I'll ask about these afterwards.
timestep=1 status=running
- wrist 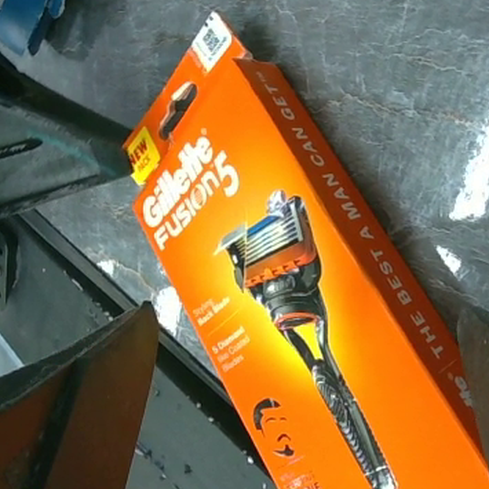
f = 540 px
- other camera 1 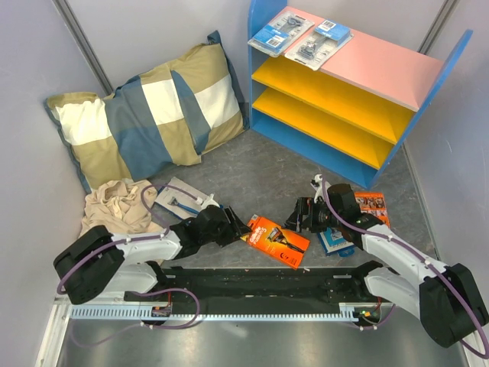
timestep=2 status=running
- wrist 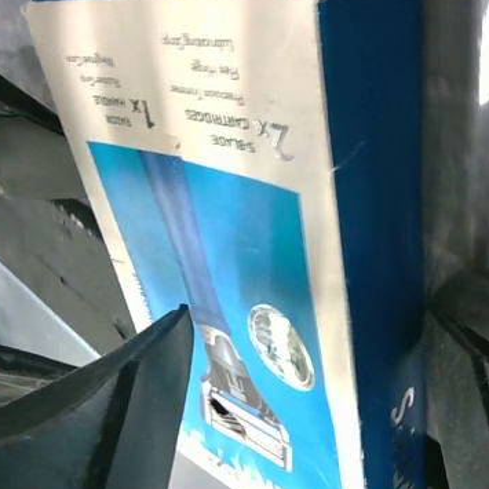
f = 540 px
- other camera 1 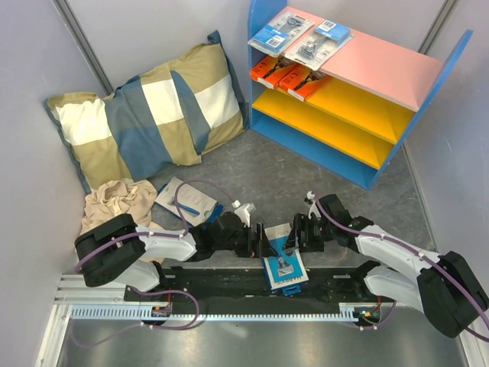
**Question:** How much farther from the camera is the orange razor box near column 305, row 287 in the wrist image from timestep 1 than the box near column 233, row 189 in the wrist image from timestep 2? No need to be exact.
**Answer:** 0.07 metres

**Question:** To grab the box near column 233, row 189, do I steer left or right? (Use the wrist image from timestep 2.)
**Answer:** Left

